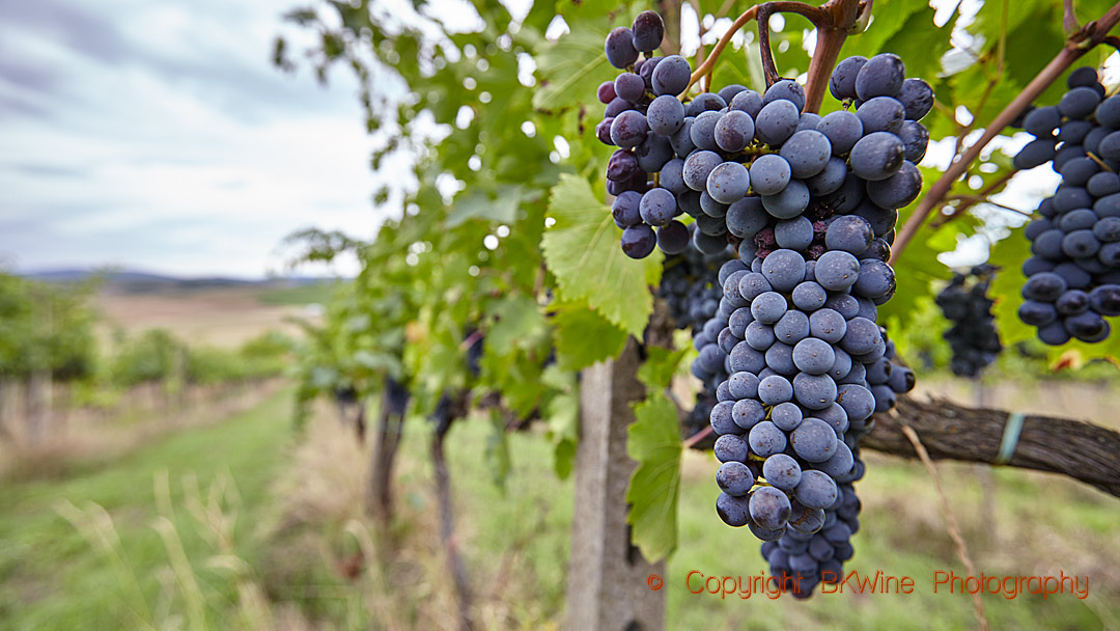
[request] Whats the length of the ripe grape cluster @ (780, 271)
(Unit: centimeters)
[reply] 21.4 cm
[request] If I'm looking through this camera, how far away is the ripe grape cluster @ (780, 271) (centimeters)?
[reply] 20.5 cm
